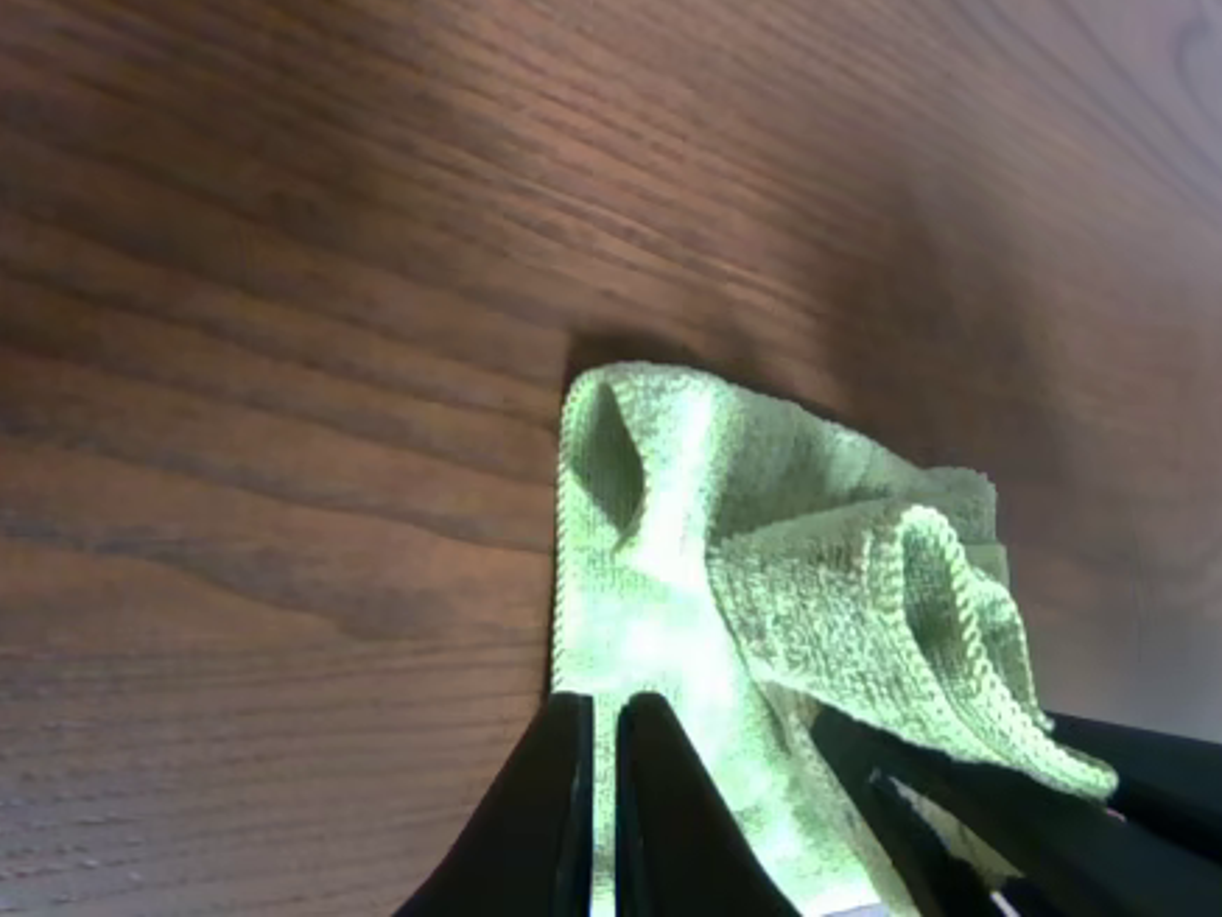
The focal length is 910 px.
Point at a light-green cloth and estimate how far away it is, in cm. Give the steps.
Location: (781, 571)
Endpoints: (555, 638), (1024, 638)
Apparent size = 1024 - 555 = 469 px
Physical size ≈ 9.4 cm
Distance from the camera = focal length * physical size / apparent size = 910 * 9.4 / 469 = 18.2 cm
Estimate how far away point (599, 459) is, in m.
0.20
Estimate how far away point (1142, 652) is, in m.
0.39
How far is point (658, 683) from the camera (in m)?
0.21
